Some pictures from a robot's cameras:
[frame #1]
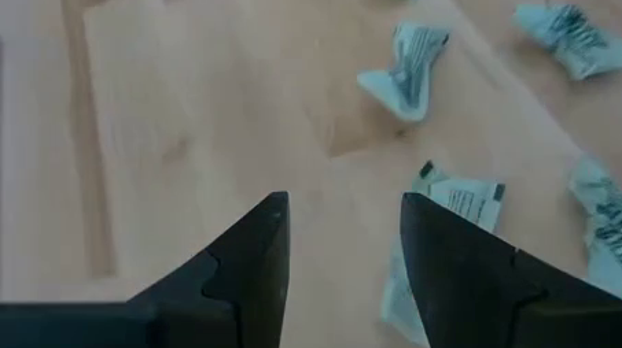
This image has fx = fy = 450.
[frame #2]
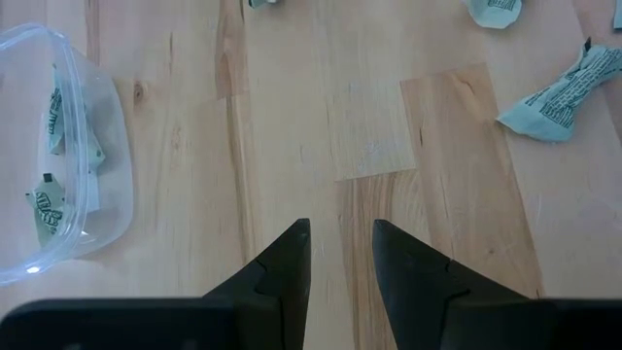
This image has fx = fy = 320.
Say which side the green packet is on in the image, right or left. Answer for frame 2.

Left.

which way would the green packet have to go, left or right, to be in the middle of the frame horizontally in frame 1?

Left.

